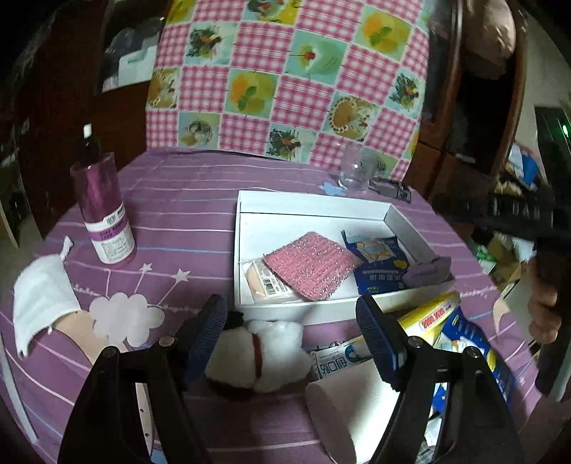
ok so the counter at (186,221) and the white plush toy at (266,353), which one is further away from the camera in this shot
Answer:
The counter
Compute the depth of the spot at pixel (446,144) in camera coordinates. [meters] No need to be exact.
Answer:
0.52 metres
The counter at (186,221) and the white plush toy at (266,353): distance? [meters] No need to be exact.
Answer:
0.24 metres
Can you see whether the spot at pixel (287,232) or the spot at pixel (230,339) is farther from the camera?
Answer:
The spot at pixel (287,232)
